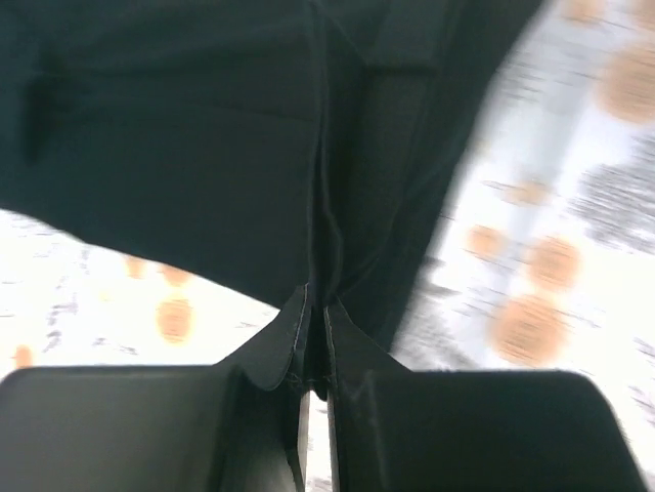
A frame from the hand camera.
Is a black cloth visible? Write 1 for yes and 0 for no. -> 1
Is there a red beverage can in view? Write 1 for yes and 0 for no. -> 0
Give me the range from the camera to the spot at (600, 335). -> 0.217 metres or so.
